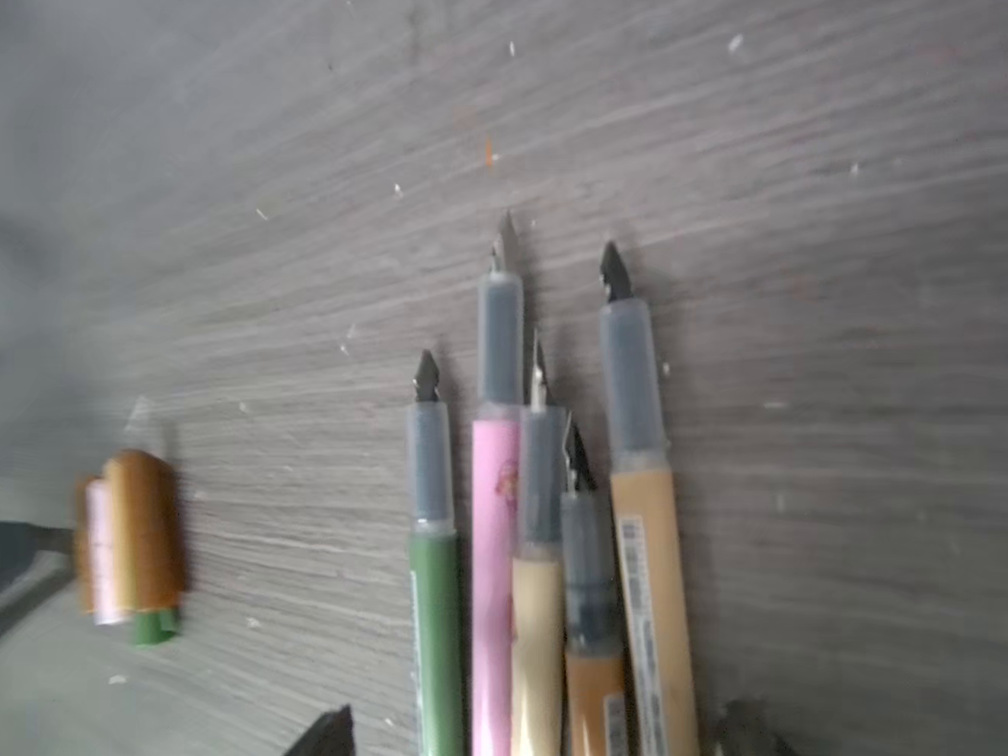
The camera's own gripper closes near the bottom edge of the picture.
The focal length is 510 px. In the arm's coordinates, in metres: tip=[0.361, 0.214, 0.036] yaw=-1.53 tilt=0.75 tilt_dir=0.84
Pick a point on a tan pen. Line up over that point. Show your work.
Tan pen: at (642, 489)
Spot straight below the gripper: (569, 714)
Offset right in the picture ≈ 0.017 m
Offset up in the picture ≈ 0.042 m
Picture right, in the arm's axes = (cos(yaw), sin(yaw)) = (cos(-1.53), sin(-1.53)) = (0.041, -0.999)
Picture up, in the arm's axes = (-sin(yaw), cos(yaw)) = (0.999, 0.041)
Move = offset right × picture right + offset up × picture up = 0.017 × (0.041, -0.999) + 0.042 × (0.999, 0.041) = (0.043, -0.015) m
Target = tip + move = (0.361, 0.214) + (0.043, -0.015) = (0.404, 0.199) m
Length of the move = √(0.043² + (-0.015)²) = 0.046 m
Lined up already (within 0.02 m)? 0.046 ≥ 0.02, so no
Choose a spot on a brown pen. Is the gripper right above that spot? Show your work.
Brown pen: at (591, 600)
Spot straight below the gripper: (569, 714)
Offset right in the picture ≈ 0.005 m
Offset up in the picture ≈ 0.022 m
Picture right, in the arm's axes = (cos(yaw), sin(yaw)) = (cos(-1.53), sin(-1.53)) = (0.041, -0.999)
Picture up, in the arm's axes = (-sin(yaw), cos(yaw)) = (0.999, 0.041)
Move = offset right × picture right + offset up × picture up = 0.005 × (0.041, -0.999) + 0.022 × (0.999, 0.041) = (0.022, -0.004) m
Target = tip + move = (0.361, 0.214) + (0.022, -0.004) = (0.383, 0.210) m
Length of the move = √(0.022² + (-0.004)²) = 0.022 m
Lined up (within 0.02 m)? 0.022 ≥ 0.02, so no
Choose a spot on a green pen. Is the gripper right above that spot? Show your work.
Green pen: at (429, 448)
Spot straight below the gripper: (569, 714)
Offset right in the picture ≈ -0.041 m
Offset up in the picture ≈ 0.051 m
Picture right, in the arm's axes = (cos(yaw), sin(yaw)) = (cos(-1.53), sin(-1.53)) = (0.041, -0.999)
Picture up, in the arm's axes = (-sin(yaw), cos(yaw)) = (0.999, 0.041)
Move = offset right × picture right + offset up × picture up = -0.041 × (0.041, -0.999) + 0.051 × (0.999, 0.041) = (0.049, 0.043) m
Target = tip + move = (0.361, 0.214) + (0.049, 0.043) = (0.410, 0.257) m
Length of the move = √(0.049² + 0.043²) = 0.065 m
Lined up (within 0.02 m)? 0.065 ≥ 0.02, so no
